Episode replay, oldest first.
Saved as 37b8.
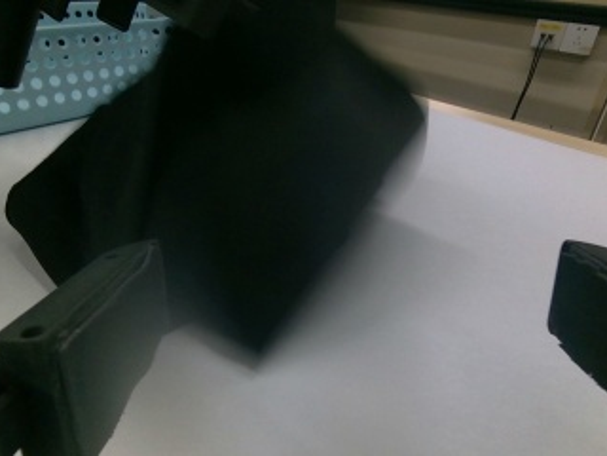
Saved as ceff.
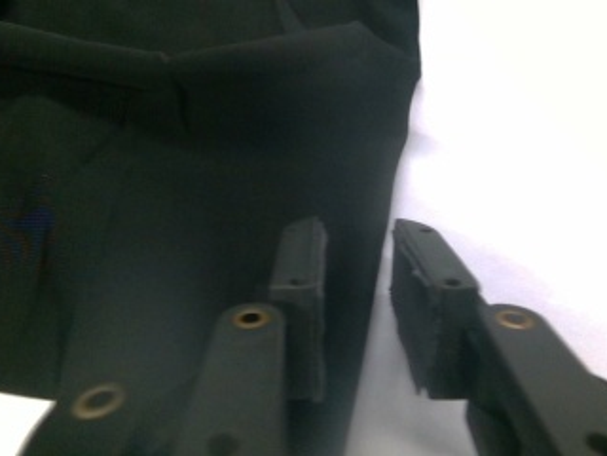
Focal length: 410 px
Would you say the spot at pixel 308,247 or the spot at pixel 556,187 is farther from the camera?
Checking the spot at pixel 308,247 against the spot at pixel 556,187, the farther from the camera turns out to be the spot at pixel 556,187.
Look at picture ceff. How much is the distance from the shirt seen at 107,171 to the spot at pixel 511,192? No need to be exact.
The real-world distance between the shirt seen at 107,171 and the spot at pixel 511,192 is approximately 6 inches.
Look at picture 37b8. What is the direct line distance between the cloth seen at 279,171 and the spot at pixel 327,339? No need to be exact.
The cloth seen at 279,171 and the spot at pixel 327,339 are 3 inches apart.
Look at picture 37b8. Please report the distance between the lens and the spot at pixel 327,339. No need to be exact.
Measured from the camera, the spot at pixel 327,339 is 8 inches away.
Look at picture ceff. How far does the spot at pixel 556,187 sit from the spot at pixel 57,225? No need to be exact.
From the spot at pixel 57,225 to the spot at pixel 556,187 it is 7 inches.
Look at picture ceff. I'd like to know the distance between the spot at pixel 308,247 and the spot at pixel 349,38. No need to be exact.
Taking depth into account, the spot at pixel 308,247 and the spot at pixel 349,38 are 4 inches apart.
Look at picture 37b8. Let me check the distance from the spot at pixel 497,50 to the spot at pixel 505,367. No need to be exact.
The direct distance between the spot at pixel 497,50 and the spot at pixel 505,367 works out to 58 inches.
